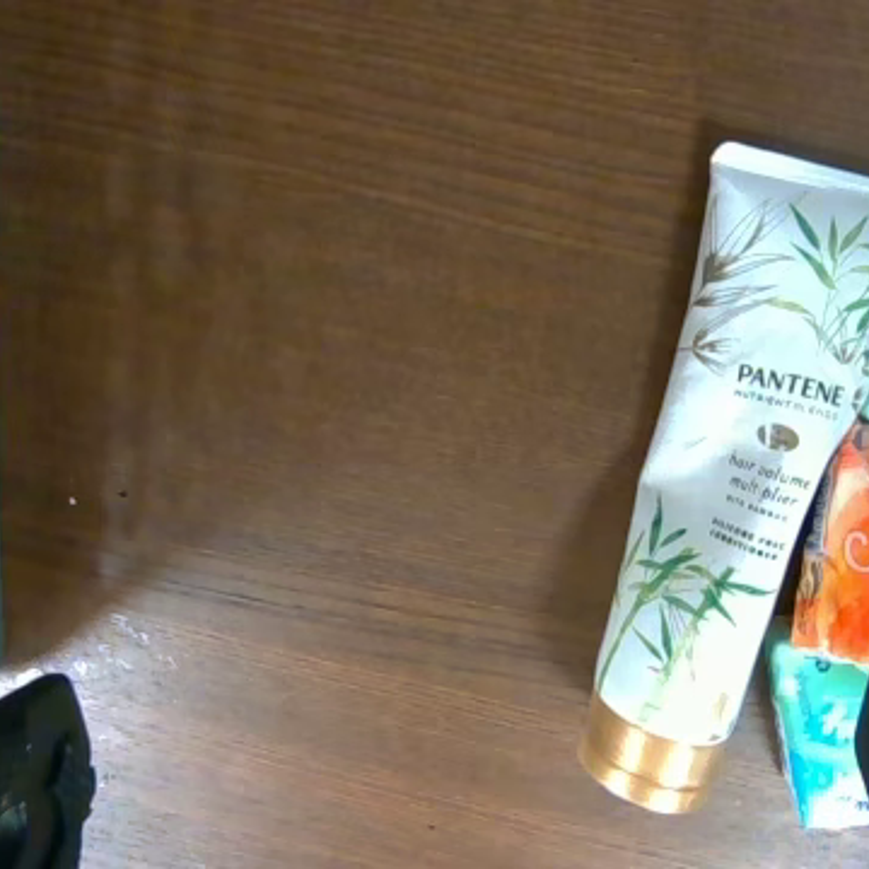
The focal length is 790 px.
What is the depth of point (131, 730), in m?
0.338
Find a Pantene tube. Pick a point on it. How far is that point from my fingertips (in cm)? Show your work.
Where the fingertips would meet: pixel (470, 713), depth ~ 9.5 cm
Pantene tube: pixel (821, 237), depth ~ 23.4 cm
Ahead = object depth - fingertip depth = 23.4 - 9.5 = 13.9 cm
Right of the fingertips ~ 10.4 cm
Down from the fingertips ~ -9.3 cm
Straight-line distance = sqrt(ahead**2 + right**2 + down**2) = sqrt(13.9**2 + 10.4**2 + (-9.3)**2) = 19.7 cm
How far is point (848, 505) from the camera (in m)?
0.246
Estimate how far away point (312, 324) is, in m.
0.283
